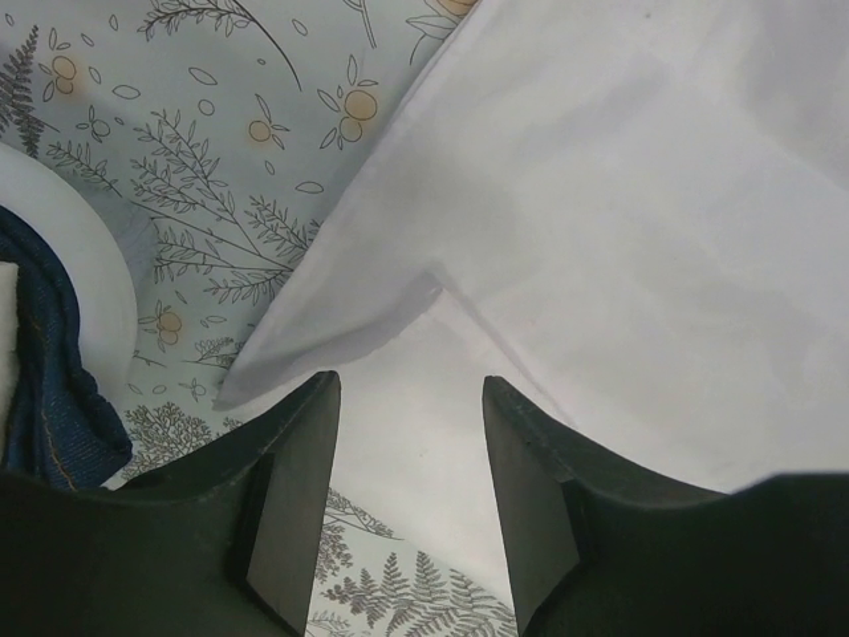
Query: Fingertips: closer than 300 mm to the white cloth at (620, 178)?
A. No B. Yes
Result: B. Yes
